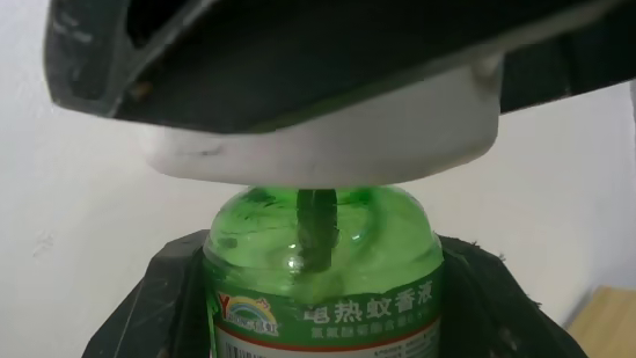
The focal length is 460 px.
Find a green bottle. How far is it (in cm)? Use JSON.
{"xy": [323, 277], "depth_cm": 6.7}
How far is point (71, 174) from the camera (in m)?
0.16
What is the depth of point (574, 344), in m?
0.06
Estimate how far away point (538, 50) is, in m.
0.08
